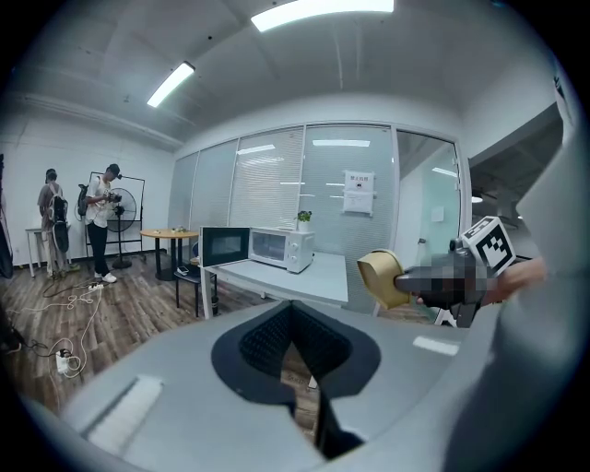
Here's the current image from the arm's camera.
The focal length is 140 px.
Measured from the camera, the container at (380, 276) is 22 centimeters away.
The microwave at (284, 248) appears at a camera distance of 92 centimeters.
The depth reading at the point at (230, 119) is 200 centimeters.
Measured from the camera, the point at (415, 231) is 131 centimeters away.
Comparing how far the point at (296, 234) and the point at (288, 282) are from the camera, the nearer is the point at (288, 282).
